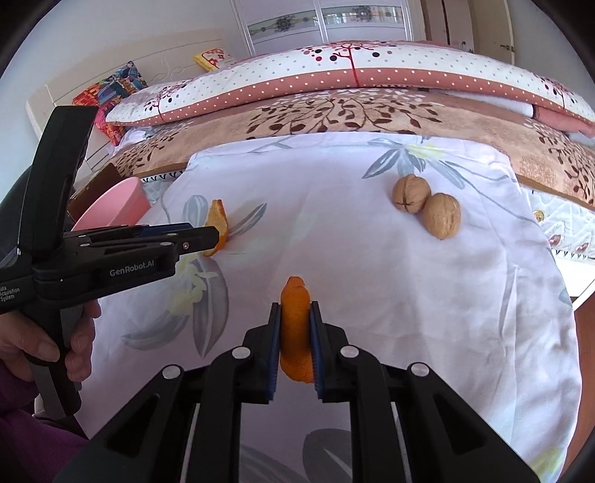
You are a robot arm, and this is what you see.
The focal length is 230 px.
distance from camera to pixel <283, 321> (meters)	0.11
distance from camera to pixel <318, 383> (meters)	0.07
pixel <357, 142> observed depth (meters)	0.27
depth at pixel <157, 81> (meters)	0.90
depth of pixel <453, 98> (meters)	0.33
